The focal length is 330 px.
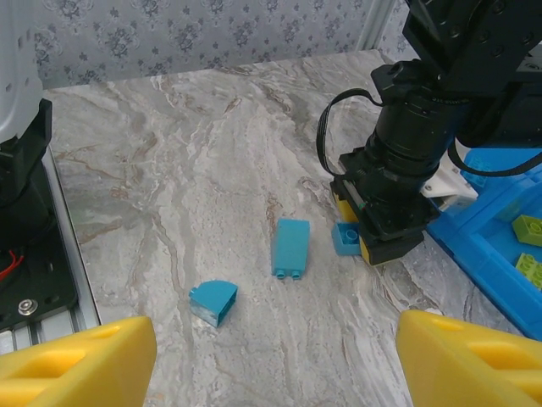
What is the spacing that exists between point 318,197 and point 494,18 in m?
0.282

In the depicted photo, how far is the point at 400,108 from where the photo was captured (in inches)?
9.12

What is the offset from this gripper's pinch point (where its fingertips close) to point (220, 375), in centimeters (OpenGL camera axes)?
(-4.4, -10.7, -18.0)

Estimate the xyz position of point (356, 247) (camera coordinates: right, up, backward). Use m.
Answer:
(0.093, -0.047, -0.363)

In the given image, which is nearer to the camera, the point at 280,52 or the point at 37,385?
the point at 37,385

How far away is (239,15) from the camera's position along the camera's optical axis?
0.613 m

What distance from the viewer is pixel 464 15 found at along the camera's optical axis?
0.170 meters

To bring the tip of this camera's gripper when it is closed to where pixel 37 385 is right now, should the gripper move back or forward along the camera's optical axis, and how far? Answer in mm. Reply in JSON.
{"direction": "back", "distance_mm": 34}

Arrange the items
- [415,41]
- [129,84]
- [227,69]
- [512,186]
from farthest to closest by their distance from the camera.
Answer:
[227,69]
[129,84]
[512,186]
[415,41]

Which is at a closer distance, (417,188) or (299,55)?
(417,188)

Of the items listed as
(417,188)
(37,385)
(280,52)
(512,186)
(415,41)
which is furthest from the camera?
(280,52)

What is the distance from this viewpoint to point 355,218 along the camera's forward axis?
37.3 centimetres

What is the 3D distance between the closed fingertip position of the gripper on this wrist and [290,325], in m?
0.233

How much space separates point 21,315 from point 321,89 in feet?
1.792

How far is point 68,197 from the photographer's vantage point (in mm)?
362

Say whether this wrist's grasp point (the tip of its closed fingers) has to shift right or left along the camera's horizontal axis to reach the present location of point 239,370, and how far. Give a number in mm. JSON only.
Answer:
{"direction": "left", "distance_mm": 29}

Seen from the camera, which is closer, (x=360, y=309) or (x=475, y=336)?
(x=475, y=336)

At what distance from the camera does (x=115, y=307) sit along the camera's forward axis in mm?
295

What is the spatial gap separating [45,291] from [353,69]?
0.655 meters

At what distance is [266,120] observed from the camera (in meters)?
0.518

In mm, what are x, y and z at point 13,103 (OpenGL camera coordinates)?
(-161, 63, -204)

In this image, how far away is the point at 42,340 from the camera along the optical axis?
0.883ft

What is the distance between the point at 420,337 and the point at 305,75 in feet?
2.043

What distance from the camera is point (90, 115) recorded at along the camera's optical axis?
45.6 cm

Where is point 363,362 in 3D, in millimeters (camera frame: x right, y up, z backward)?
(84, -145, -300)

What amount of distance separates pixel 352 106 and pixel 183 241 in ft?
1.317

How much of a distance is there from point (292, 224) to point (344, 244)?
70mm
